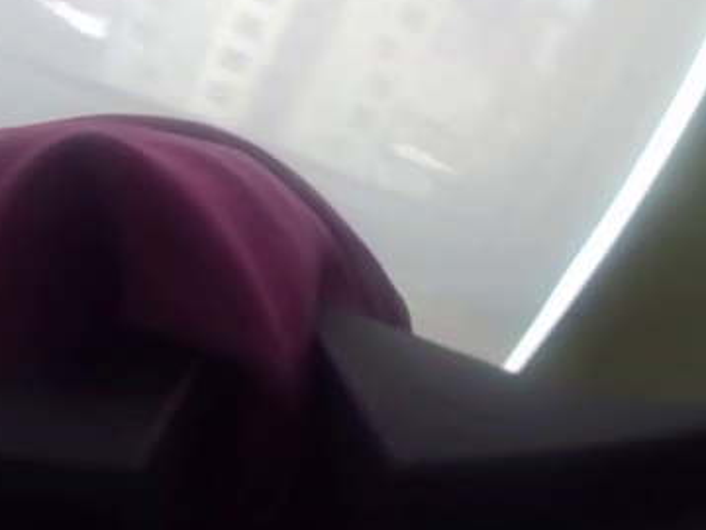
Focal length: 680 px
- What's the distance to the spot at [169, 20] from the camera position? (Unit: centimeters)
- Its depth is about 48.8 centimeters.
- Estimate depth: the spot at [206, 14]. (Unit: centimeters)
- Looks like 49.1 centimeters.
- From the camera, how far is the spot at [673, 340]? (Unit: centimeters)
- Somewhere near 60.0 centimeters.
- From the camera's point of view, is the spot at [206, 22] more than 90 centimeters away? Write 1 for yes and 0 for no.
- 0
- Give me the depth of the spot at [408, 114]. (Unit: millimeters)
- The depth is 564 millimeters.
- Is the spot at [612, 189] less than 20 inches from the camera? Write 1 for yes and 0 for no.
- 0
